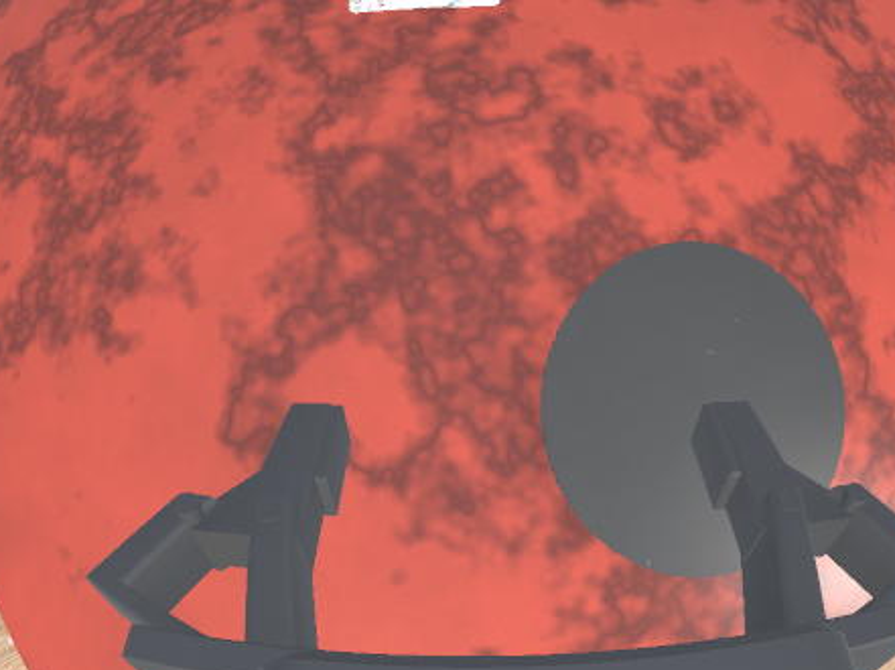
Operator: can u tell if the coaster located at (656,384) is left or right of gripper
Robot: right
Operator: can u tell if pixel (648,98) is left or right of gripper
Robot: right
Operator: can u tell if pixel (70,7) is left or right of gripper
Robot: left
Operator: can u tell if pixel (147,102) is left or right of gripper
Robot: left
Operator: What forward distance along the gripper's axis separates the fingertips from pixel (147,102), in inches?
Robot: 4.3
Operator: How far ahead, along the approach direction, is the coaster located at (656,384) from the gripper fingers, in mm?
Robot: 35
